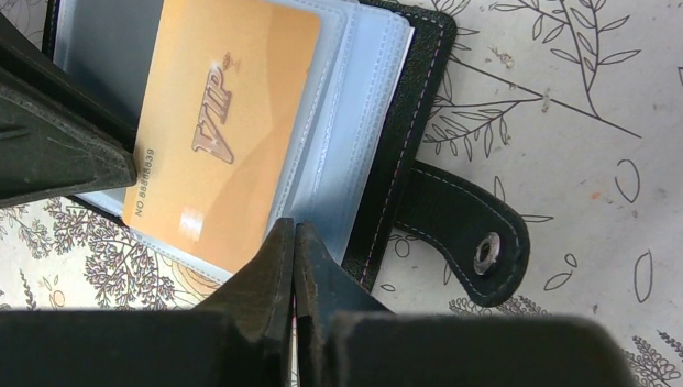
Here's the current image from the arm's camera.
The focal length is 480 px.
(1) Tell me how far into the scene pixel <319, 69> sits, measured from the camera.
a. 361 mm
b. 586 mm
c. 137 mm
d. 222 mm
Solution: c. 137 mm
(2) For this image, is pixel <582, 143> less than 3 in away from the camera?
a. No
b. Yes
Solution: a. No
